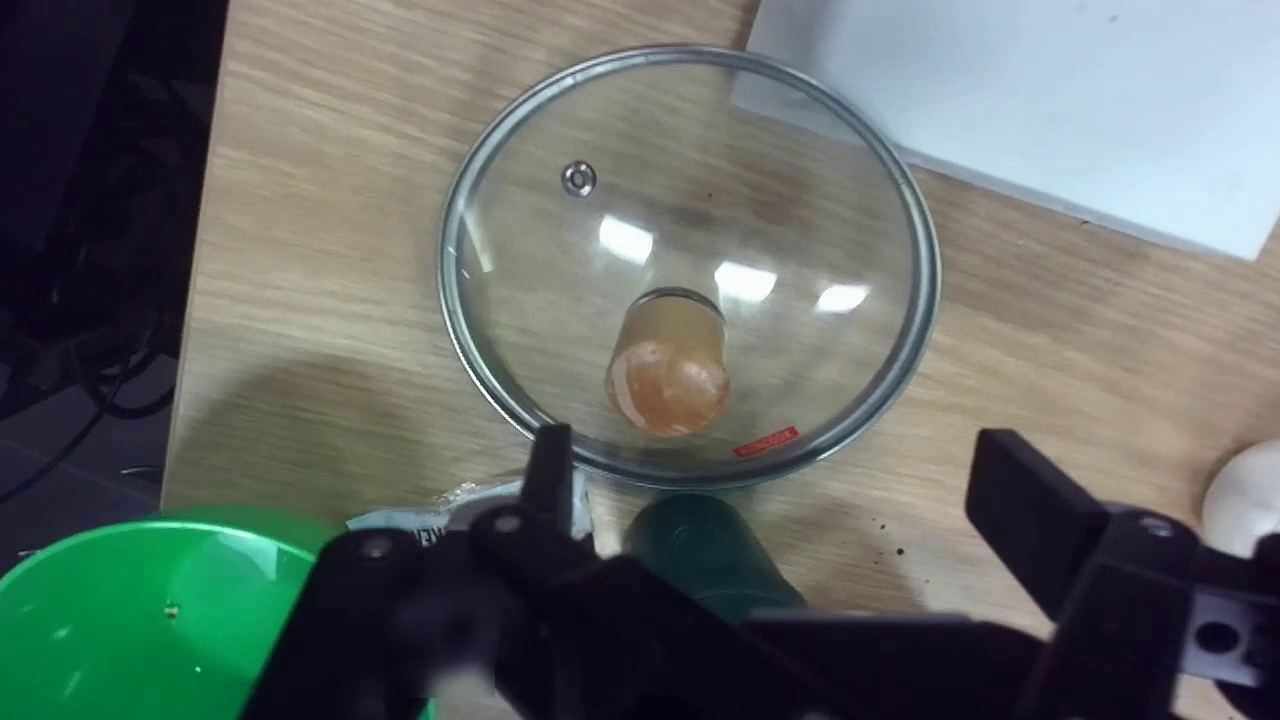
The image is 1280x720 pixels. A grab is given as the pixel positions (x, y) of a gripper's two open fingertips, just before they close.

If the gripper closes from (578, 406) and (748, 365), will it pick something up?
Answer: Yes

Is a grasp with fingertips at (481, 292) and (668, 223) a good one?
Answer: No

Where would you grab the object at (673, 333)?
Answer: [[575, 388], [752, 317]]

